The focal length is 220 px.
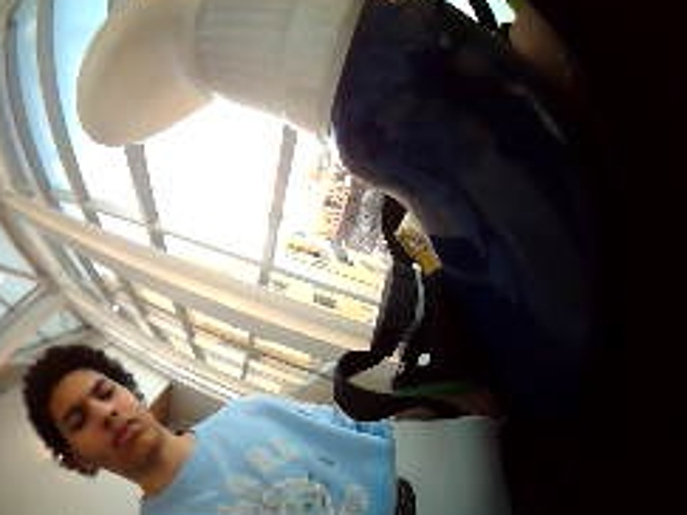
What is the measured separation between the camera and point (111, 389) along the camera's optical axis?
195mm

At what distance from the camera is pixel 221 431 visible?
0.297 metres

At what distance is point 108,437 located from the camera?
134 millimetres

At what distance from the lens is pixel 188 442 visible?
252 mm

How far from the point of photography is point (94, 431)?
0.394 feet

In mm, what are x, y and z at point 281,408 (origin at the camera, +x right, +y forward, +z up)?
(-98, 361, -296)

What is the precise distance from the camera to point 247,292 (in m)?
1.342

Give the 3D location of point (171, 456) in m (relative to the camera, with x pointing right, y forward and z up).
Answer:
(-0.254, 0.203, -0.358)

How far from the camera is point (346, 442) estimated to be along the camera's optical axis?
313mm

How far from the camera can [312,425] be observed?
33.5 centimetres

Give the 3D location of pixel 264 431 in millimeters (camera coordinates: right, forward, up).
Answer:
(-115, 313, -321)

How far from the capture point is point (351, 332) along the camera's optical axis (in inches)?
55.98
